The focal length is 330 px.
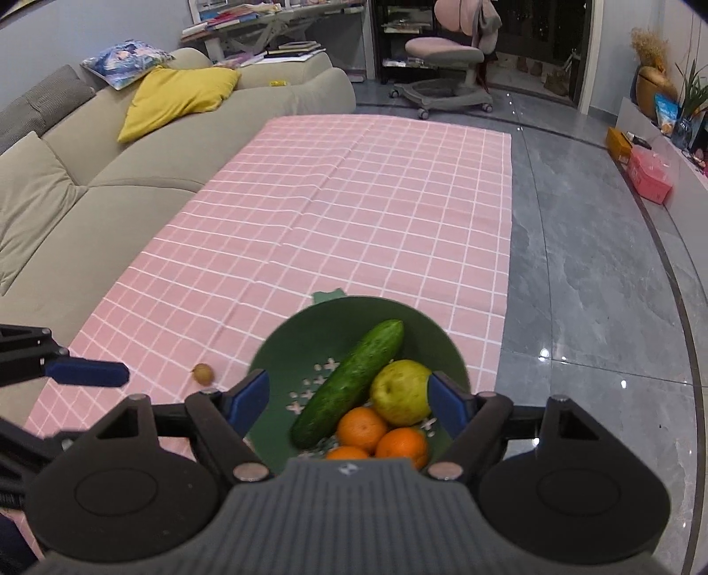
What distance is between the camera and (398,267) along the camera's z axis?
1.468ft

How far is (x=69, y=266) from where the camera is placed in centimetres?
54.5

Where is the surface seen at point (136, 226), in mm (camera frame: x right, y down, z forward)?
(-470, -158, 607)

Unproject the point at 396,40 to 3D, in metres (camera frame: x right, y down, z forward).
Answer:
(0.349, -1.963, 1.942)

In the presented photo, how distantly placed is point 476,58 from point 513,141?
1.838 ft

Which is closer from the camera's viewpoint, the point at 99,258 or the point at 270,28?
the point at 99,258

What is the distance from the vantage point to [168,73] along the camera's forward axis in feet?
3.301

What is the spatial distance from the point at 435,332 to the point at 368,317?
0.068 m

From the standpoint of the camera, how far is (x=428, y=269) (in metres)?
0.439

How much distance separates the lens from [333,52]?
2.135 meters

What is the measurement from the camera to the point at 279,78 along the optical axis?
111.8 centimetres

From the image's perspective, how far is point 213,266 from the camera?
0.487 metres

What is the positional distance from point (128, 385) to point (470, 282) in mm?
487

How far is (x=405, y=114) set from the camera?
169.9 cm

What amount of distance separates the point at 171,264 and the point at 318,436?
0.395 meters

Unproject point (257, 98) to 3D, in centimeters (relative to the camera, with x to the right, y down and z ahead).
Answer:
(-33.2, -70.7, 98.8)

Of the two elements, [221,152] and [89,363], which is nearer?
[89,363]

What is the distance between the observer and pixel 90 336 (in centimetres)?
42.9

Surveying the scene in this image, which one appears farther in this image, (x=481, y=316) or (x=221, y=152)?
(x=221, y=152)

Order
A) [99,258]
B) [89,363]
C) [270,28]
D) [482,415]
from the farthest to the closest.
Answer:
1. [270,28]
2. [99,258]
3. [89,363]
4. [482,415]

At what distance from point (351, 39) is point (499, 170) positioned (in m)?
2.268

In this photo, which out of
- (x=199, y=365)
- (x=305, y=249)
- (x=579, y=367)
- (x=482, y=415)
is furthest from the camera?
(x=579, y=367)

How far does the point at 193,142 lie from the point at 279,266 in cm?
64.5
